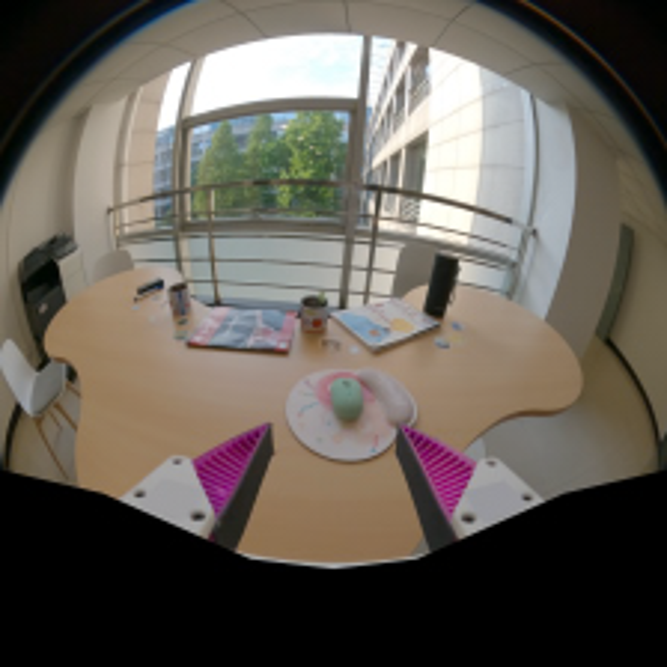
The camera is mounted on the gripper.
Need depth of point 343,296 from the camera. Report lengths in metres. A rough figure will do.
2.11 metres
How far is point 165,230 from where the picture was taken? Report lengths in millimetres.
1961 millimetres
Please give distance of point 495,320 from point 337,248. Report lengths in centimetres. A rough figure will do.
136 centimetres
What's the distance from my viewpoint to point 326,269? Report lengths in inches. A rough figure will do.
80 inches
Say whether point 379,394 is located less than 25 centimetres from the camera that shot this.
No
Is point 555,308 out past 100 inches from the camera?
No
